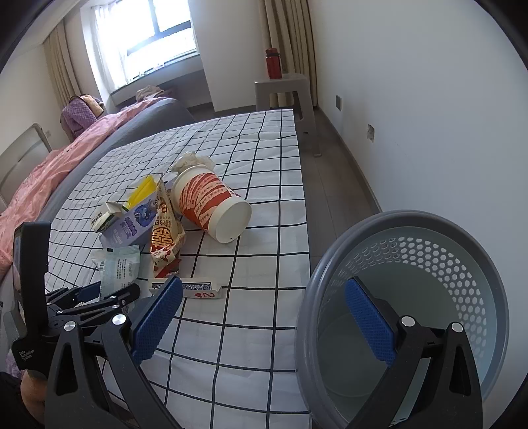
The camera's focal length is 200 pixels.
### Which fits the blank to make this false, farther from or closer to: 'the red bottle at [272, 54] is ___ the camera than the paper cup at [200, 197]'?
closer to

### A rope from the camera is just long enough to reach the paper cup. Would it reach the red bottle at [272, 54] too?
no

